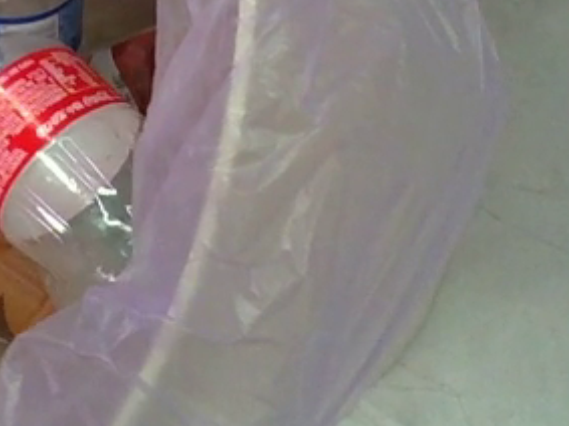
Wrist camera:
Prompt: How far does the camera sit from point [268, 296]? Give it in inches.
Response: Approximately 4.5 in.

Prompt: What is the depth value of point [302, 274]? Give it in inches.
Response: 4.6 in.

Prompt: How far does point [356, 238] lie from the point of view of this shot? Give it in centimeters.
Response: It's about 12.6 cm away.

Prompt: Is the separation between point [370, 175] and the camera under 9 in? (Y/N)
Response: Y.

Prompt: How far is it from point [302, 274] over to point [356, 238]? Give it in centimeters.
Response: Roughly 1.3 cm in a straight line.

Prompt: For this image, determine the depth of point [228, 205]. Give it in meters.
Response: Looks like 0.108 m.

